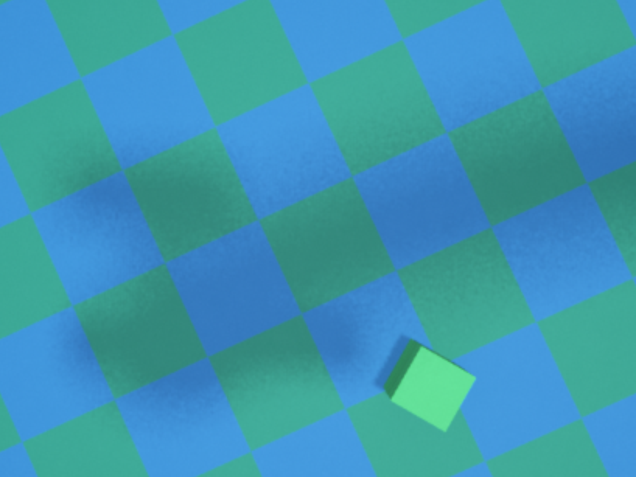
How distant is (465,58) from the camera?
1.025 feet

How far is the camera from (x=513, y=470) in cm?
30.9

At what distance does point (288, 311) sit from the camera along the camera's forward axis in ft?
1.01

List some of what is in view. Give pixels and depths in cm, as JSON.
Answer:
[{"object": "block", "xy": [428, 384], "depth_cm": 28.1}]

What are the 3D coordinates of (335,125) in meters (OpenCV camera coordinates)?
(0.008, -0.056, 0.310)

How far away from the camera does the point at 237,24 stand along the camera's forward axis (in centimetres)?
31.0

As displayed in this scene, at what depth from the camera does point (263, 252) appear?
12.12 inches

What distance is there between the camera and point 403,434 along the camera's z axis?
30.8 centimetres

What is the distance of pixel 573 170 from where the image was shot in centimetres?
31.3

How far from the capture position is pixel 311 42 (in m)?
0.31
